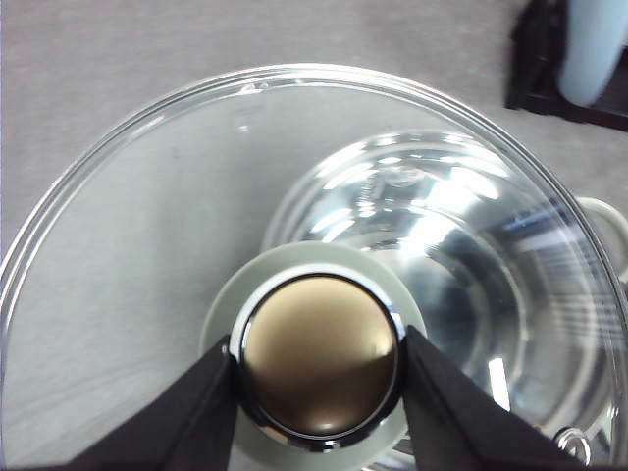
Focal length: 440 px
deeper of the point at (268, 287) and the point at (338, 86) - The point at (338, 86)
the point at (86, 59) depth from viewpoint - 0.523 metres
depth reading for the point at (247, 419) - 0.109 metres
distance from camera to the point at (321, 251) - 0.126 metres
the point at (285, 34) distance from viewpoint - 0.549 metres
